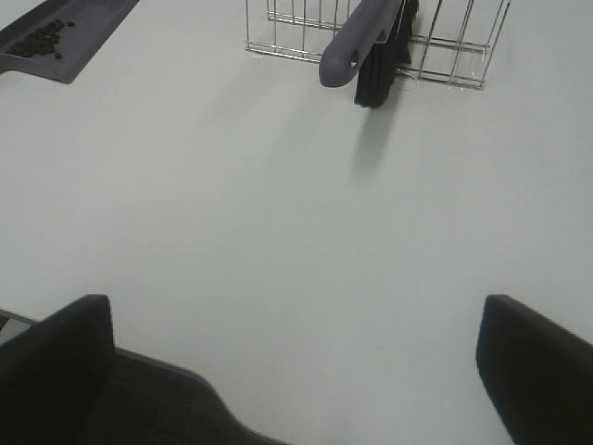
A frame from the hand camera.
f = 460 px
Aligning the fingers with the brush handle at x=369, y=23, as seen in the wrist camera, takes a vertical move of 7.6 cm up.
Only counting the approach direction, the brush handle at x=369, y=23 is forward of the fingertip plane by 33.1 cm.
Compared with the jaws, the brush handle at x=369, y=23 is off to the right.
